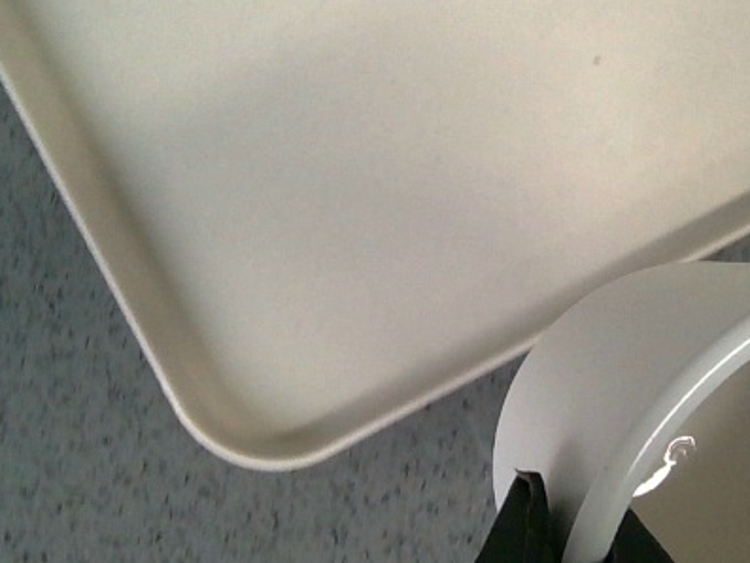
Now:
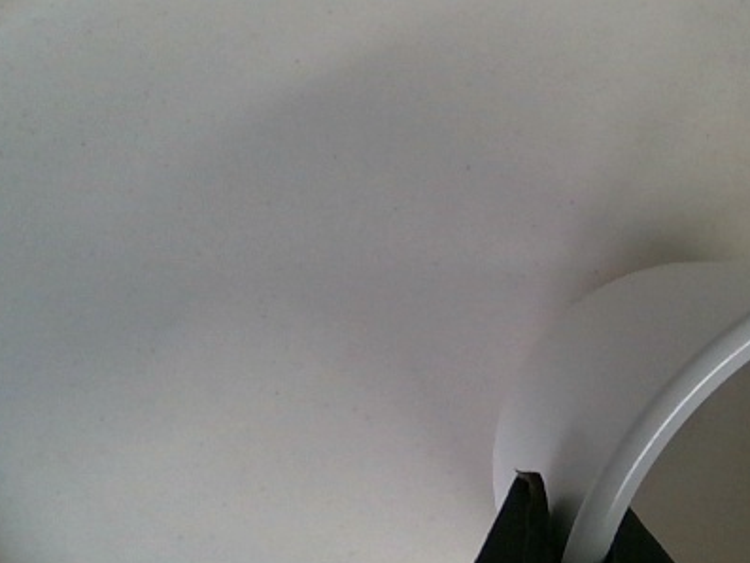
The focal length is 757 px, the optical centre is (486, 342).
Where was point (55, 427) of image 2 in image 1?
[169, 99]
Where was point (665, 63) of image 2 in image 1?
out of view
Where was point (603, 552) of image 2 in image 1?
on the gripper
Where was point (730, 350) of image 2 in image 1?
moved
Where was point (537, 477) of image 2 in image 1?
on the gripper
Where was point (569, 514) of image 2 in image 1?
on the gripper
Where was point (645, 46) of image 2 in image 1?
out of view
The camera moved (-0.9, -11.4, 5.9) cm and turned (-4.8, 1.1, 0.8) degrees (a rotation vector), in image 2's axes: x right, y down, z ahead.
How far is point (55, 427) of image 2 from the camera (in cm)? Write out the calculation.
Match in image 1: (169, 99)
Lens distortion: small
With the camera's turn undone = (169, 99) rotated by (4.8, -1.1, -0.8) degrees = (138, 29)
Disparity in y = 29 - 427 = -398 px
Pixels from centre = 29 - 342 = -313 px
Depth = (focal length × move down - pixels from centre × move ahead) / disparity = (757 × (-11.4) - (-313) × 5.9) / (-398) = (-8629.8 - (-1846.7)) / (-398) = -6783.1 / (-398) = 17.0 cm
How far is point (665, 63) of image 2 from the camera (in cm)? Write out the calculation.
Match in image 1: out of view, so can't triangulate
Depth ≈ 17.6 cm
